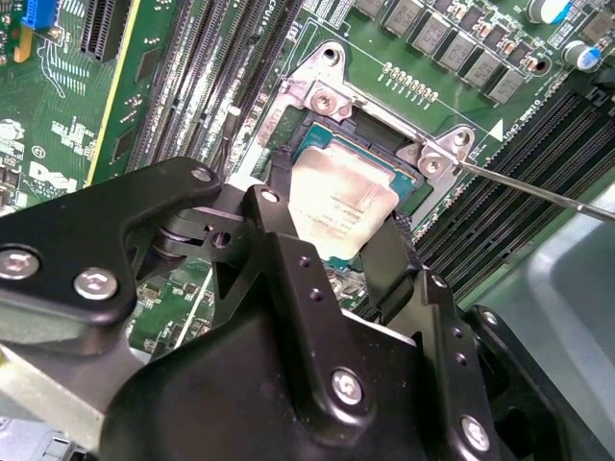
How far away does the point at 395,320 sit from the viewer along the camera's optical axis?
0.365ft

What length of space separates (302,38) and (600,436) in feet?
0.512

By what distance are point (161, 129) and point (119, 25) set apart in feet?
0.114

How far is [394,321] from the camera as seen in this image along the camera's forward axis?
111 mm

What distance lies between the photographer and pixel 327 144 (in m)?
0.136

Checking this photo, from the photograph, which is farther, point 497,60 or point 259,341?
point 497,60

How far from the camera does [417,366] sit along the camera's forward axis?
8.4 cm

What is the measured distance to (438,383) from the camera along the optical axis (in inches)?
2.95

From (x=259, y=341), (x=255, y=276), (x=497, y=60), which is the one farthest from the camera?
(x=497, y=60)

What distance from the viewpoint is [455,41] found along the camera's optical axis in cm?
11.6

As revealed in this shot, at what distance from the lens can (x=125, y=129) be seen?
0.124 meters

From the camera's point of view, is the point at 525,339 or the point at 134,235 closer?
the point at 134,235

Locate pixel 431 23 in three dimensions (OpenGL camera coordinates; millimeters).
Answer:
(38, 61, -113)

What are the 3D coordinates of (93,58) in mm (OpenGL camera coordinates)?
(-68, 54, -120)

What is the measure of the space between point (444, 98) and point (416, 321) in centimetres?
7.9

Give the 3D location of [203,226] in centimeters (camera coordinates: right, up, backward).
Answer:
(-2.7, 0.1, -10.2)

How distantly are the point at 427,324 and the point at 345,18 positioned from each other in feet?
0.310

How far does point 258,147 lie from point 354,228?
0.048 metres

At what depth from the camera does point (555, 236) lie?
16.1 centimetres

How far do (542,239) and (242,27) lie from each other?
146 millimetres

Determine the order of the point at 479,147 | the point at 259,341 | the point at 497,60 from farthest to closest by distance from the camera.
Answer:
1. the point at 479,147
2. the point at 497,60
3. the point at 259,341

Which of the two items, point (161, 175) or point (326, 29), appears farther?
point (326, 29)

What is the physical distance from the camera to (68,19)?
12.2 cm
